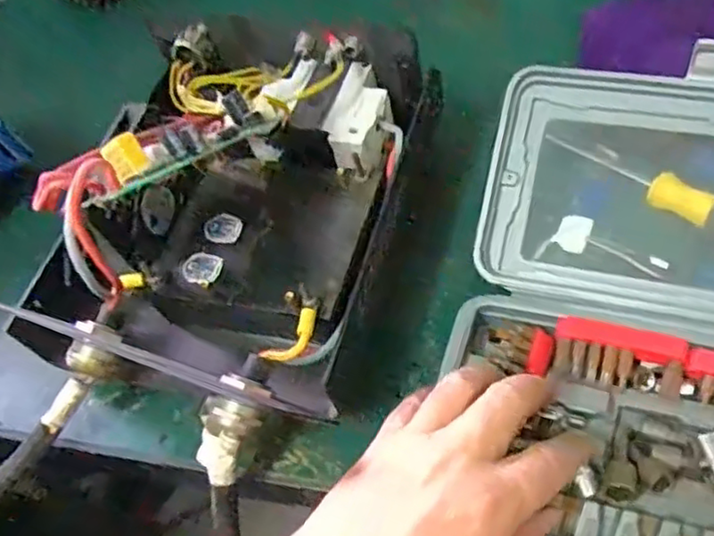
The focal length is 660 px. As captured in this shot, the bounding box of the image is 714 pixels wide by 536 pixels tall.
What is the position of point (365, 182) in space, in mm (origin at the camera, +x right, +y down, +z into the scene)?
(7, -47, 382)

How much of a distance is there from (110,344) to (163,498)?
102 millimetres

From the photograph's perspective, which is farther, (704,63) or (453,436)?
(704,63)

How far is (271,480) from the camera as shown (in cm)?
34.1

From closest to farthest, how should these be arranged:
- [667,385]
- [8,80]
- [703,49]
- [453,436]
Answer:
[453,436]
[667,385]
[703,49]
[8,80]

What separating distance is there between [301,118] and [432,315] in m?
0.133

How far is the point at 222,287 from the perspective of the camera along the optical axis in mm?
365

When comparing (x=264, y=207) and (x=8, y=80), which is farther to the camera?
(x=8, y=80)

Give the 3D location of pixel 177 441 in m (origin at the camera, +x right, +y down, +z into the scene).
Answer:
(-0.095, 0.095, 0.365)

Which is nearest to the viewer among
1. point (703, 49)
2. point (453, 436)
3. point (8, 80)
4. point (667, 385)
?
point (453, 436)

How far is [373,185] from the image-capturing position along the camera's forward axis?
38.0cm

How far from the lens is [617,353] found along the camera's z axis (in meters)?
0.318

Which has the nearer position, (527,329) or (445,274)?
(527,329)

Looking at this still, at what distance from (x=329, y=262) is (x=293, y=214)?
0.134ft

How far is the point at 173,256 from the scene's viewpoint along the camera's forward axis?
0.383 meters

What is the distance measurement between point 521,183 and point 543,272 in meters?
0.053

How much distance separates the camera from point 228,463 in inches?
12.56

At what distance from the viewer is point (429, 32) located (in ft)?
1.867

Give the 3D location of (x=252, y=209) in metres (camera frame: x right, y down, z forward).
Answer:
(-0.057, -0.032, 0.392)

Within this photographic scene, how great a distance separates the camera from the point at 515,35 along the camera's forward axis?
1.868ft

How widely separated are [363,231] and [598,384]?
0.485 feet

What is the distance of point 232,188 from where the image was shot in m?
0.401
